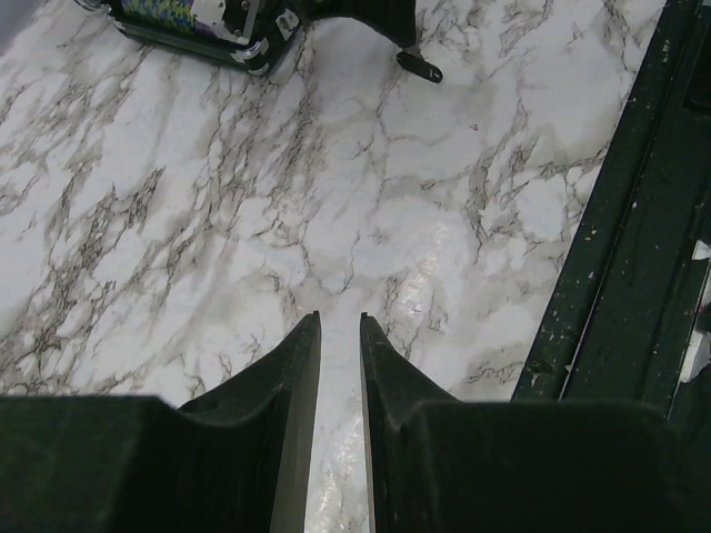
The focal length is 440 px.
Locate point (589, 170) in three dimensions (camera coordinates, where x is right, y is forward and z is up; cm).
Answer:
(18.5, 34.7, 8.1)

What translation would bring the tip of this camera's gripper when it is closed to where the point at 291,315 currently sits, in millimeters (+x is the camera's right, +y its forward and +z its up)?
(-48, 206, -17)

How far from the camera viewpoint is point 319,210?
0.38 m

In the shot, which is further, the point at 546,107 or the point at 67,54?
the point at 67,54

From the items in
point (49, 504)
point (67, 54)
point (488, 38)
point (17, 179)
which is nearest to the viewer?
point (49, 504)

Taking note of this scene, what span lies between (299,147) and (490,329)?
23.8 cm

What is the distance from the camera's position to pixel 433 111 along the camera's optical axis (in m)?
0.39

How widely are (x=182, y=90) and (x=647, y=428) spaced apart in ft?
1.71

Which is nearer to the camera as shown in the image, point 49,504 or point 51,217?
point 49,504

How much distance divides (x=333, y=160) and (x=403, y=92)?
0.306 feet

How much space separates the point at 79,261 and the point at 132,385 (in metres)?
0.14

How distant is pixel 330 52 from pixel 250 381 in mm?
428

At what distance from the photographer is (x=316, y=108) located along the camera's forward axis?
420mm

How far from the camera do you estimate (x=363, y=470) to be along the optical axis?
30.6 cm

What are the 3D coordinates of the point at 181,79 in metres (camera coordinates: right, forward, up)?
(-0.192, 0.468, 0.209)

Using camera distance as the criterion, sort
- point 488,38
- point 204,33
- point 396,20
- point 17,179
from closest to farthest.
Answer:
point 396,20 → point 488,38 → point 204,33 → point 17,179

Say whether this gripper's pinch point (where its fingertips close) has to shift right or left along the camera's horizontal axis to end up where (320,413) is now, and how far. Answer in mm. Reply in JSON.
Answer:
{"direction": "left", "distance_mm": 22}

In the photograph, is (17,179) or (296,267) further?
(17,179)

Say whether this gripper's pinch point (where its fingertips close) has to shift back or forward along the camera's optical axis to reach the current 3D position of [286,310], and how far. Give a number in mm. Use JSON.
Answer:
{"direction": "forward", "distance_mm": 208}

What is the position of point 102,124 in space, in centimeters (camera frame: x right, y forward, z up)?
(-27.9, 46.9, 16.0)

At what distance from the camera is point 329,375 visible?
333 millimetres

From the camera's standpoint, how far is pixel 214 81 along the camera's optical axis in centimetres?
45.8

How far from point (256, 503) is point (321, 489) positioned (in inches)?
10.70

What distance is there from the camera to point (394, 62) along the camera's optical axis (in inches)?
16.54

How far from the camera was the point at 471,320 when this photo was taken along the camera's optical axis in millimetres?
327

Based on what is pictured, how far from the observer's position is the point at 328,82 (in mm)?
428

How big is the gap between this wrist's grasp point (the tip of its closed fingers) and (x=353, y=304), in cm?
19.9
